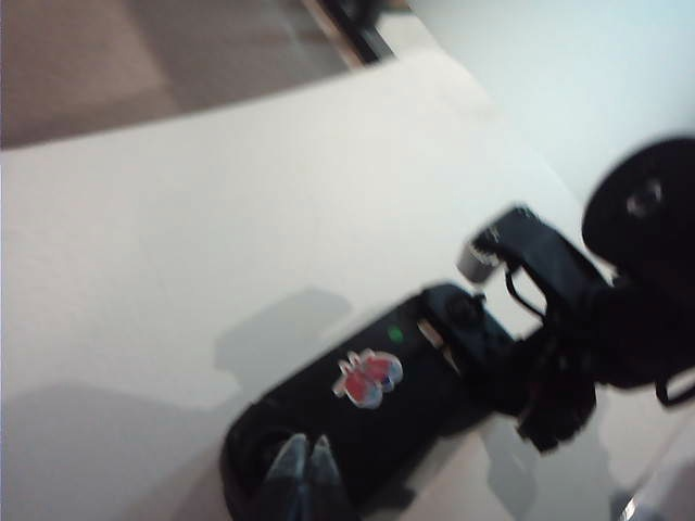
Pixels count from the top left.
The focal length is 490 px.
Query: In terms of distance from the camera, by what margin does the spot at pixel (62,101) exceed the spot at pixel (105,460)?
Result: 37.3 in farther.
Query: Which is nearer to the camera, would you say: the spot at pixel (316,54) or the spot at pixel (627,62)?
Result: Going with the spot at pixel (627,62).
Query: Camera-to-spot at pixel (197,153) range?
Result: I'd say 15.0 in.
